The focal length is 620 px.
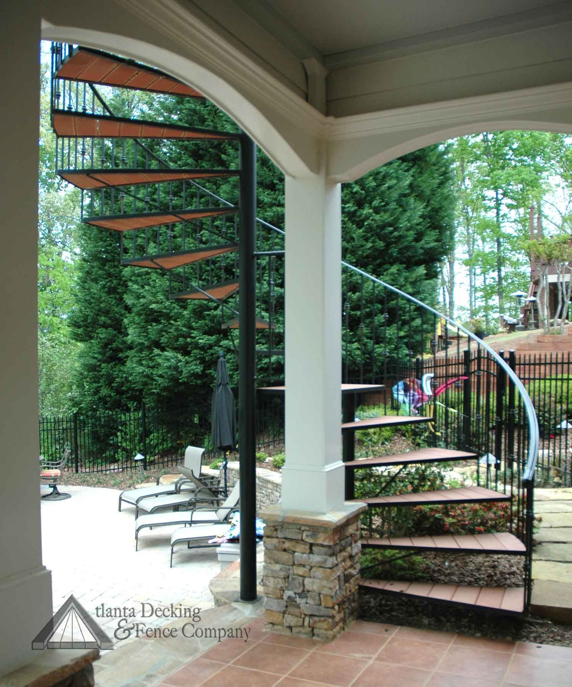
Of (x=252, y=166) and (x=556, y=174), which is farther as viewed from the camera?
(x=556, y=174)

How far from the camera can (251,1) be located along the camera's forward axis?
2.73 metres

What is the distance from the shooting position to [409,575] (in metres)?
3.74

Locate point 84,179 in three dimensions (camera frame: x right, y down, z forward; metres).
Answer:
(-1.23, -1.00, 3.78)

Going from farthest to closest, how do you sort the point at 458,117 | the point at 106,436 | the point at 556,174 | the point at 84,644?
the point at 556,174
the point at 106,436
the point at 458,117
the point at 84,644

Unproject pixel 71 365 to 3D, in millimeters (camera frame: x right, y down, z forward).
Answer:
(-4838, 504, 14016)

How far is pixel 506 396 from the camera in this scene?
25.4ft

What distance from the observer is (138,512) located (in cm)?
791

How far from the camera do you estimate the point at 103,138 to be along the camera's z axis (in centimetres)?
360

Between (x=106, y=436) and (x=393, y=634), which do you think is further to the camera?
(x=106, y=436)

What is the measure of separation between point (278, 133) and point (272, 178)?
272 inches

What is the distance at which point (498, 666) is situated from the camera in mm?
2857

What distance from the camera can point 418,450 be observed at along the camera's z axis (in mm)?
4090

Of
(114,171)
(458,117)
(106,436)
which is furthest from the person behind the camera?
(106,436)

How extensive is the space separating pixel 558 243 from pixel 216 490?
994 cm

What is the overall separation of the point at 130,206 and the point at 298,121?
8604 millimetres

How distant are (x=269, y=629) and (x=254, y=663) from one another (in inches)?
14.9

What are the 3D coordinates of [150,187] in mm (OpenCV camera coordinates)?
(-2223, -2548, 10172)

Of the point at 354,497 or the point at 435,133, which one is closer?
the point at 435,133

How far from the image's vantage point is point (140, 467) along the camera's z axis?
10727 mm

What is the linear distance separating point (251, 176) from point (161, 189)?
6.33 meters

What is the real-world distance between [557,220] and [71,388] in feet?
43.4

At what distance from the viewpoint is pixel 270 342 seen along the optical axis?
14.5 ft
